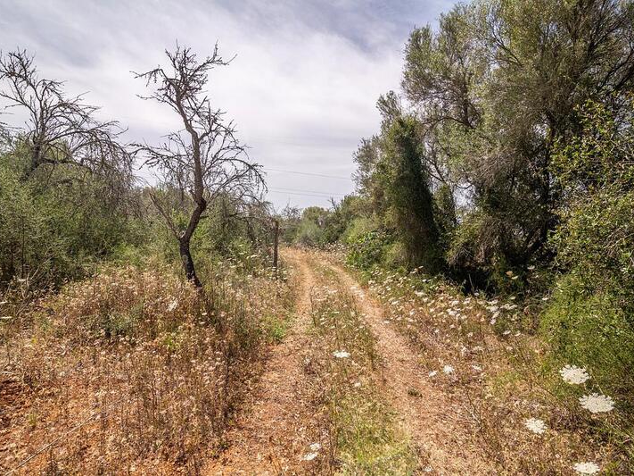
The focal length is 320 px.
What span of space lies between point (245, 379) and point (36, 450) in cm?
265

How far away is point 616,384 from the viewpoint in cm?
381

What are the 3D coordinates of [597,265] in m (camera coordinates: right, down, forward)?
(3.51, 0.35, 3.96)

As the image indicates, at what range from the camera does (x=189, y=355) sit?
5.35 meters

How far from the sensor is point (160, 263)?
975 centimetres

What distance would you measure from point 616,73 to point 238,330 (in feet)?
36.9

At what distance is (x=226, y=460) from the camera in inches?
141

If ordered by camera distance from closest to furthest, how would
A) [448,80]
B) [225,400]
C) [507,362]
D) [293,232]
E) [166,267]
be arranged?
[225,400] → [507,362] → [166,267] → [448,80] → [293,232]

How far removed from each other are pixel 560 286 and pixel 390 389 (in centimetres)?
316

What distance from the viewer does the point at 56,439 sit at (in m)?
3.50

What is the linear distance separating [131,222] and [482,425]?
12.1 metres

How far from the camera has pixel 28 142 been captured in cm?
1002

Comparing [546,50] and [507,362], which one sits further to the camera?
[546,50]

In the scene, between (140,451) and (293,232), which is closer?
(140,451)

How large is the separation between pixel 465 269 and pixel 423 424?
333 inches

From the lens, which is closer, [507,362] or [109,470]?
[109,470]

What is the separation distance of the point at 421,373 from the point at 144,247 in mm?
10065

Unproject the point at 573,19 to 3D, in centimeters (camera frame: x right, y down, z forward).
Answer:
(640, -544, 789)

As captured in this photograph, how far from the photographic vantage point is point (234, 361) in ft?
18.7

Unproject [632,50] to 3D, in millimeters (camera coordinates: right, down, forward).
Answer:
(7718, -4576, 7756)

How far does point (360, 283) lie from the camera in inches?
539

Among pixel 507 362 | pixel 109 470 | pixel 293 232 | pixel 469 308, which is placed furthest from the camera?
pixel 293 232

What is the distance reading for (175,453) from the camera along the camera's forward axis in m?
3.61
